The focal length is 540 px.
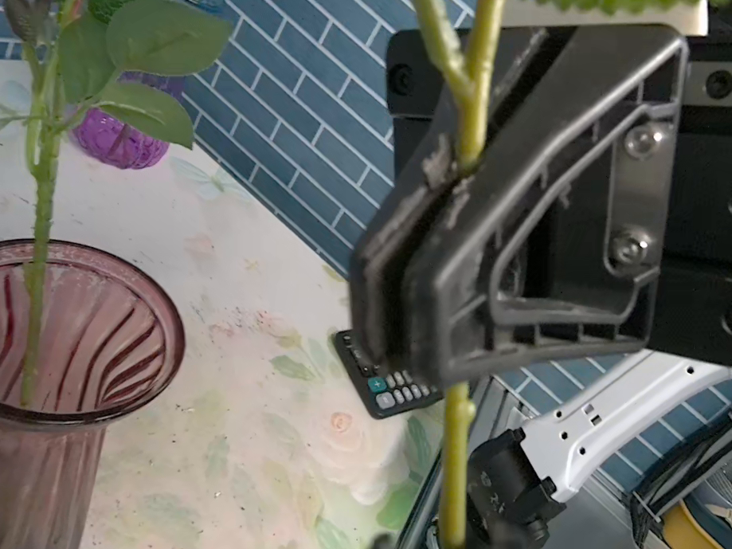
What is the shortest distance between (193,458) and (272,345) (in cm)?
16.3

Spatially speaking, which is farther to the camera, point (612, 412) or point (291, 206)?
point (291, 206)

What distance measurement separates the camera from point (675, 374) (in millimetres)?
440

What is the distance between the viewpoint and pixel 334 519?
1.707 ft

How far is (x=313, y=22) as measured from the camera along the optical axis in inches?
31.05

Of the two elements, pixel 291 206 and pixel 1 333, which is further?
pixel 291 206

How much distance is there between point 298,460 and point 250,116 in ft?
1.76

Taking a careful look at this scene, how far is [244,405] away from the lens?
0.56 meters

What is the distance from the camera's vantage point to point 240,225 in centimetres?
76.2

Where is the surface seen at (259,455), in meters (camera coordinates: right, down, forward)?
(-0.094, 0.155, 0.527)

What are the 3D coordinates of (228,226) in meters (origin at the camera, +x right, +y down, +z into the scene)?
(-0.176, -0.061, 0.744)

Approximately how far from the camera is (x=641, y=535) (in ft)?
2.38

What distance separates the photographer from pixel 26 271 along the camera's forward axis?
11.23 inches

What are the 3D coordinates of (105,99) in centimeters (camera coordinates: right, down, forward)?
(-10.9, -7.1, 24.6)

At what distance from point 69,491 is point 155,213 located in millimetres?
435

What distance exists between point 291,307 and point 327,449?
0.613ft

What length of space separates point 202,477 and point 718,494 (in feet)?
2.33

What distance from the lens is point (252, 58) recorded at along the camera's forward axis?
849 mm

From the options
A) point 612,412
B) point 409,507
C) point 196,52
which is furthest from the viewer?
point 409,507

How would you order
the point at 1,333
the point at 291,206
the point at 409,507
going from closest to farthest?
the point at 1,333
the point at 409,507
the point at 291,206

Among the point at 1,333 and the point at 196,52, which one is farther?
the point at 1,333

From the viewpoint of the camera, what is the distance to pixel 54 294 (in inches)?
11.82

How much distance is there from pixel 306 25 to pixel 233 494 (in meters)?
0.60
